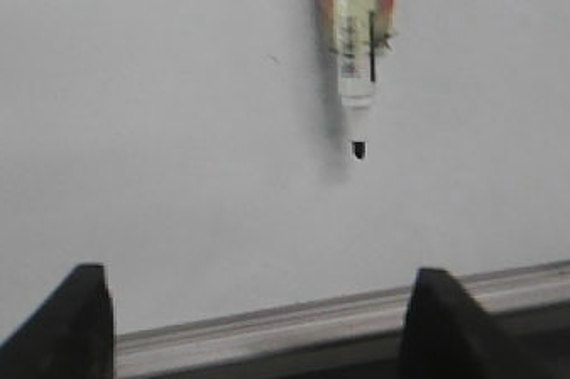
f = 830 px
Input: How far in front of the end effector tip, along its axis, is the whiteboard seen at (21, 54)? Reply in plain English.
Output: Along the gripper's pointing direction, the whiteboard seen at (21, 54) lies ahead of the fingertips by 20.6 cm.
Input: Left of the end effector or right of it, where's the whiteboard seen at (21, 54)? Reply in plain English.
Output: Horizontally, the whiteboard seen at (21, 54) is offset from the gripper to the left.
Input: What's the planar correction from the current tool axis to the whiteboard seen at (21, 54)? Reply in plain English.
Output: To center the whiteboard seen at (21, 54) on the tool axis, the gripper moves 8.8 cm left and 2.8 cm down.
